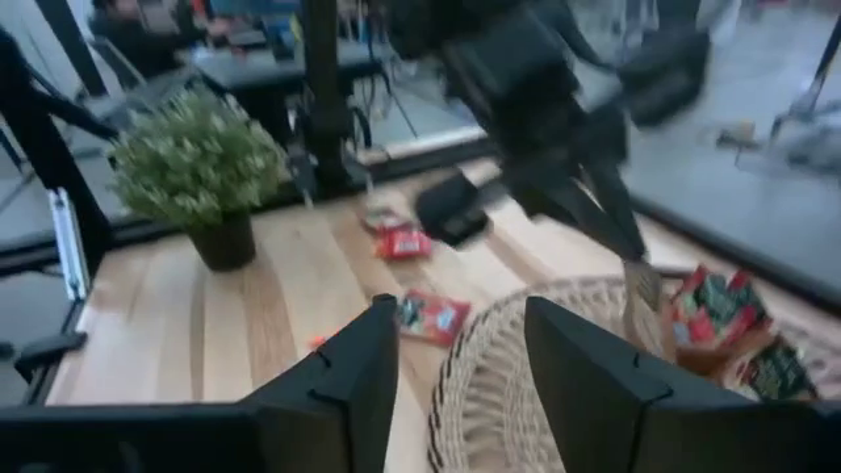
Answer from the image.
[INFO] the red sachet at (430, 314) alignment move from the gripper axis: Left by 2 mm, down by 182 mm.
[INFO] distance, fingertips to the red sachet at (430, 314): 357 mm.
